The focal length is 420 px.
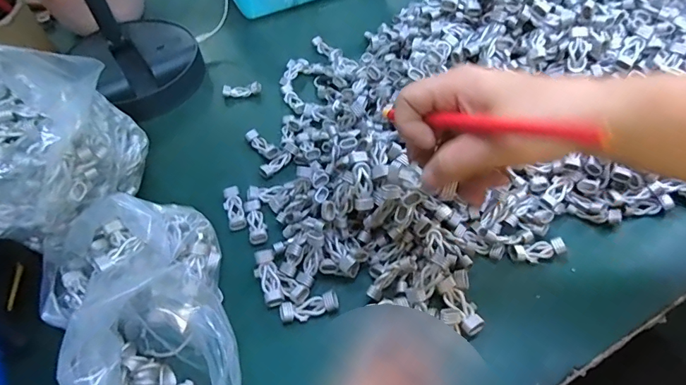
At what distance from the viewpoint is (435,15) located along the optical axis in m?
0.394

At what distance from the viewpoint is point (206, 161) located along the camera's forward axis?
1.460 ft

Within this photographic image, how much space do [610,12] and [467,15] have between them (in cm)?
12.7

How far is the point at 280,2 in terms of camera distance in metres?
0.588

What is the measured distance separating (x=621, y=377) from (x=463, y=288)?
282 millimetres

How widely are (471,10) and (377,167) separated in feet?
0.586

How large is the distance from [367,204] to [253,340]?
137 millimetres

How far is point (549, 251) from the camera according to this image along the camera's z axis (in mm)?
349

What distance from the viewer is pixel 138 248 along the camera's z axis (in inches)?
12.35

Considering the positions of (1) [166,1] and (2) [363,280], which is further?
(1) [166,1]

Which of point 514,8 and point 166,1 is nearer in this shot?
point 514,8

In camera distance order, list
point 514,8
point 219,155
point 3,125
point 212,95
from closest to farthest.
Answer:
point 3,125 < point 514,8 < point 219,155 < point 212,95

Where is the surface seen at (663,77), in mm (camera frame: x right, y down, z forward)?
(178, -64, 234)

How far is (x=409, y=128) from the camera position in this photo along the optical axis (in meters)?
0.264

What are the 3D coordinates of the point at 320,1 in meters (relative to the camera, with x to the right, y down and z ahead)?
(-0.033, -0.280, 0.615)

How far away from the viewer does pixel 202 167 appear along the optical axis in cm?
44.0

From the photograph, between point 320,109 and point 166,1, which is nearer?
point 320,109

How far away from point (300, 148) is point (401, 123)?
18.0cm

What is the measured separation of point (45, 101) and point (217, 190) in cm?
15.7

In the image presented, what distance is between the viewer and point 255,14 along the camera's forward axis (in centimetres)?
58.2

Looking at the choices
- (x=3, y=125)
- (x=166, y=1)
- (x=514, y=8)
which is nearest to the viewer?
(x=3, y=125)

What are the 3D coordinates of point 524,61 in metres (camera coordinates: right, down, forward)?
(0.157, -0.113, 0.362)

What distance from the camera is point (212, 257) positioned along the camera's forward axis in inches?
13.40
